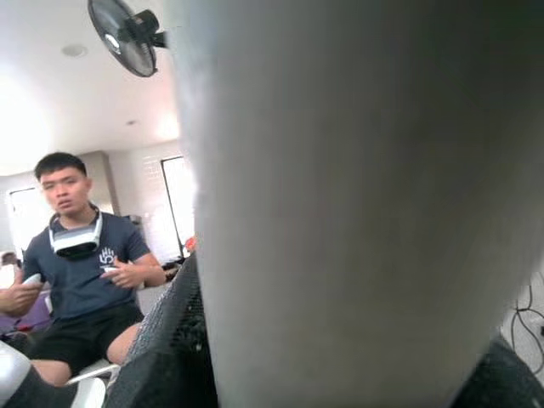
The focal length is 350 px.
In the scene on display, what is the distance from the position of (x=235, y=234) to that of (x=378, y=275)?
2.2 centimetres

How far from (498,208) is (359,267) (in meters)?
0.020

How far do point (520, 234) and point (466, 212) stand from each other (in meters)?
0.012

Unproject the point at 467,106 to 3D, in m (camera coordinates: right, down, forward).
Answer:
(0.023, -0.011, 0.041)

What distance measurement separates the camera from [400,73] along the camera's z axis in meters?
0.040

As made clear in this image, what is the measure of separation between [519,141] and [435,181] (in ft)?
0.037

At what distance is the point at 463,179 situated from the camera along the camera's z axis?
0.142 feet

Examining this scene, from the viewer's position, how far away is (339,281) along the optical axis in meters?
0.050

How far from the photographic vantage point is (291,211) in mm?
47

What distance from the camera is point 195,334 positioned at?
6.4 cm

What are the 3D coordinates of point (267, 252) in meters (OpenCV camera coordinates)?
(-0.001, 0.008, 0.051)

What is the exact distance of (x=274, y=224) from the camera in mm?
49

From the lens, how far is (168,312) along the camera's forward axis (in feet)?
0.217

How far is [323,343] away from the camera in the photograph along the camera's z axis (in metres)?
0.055
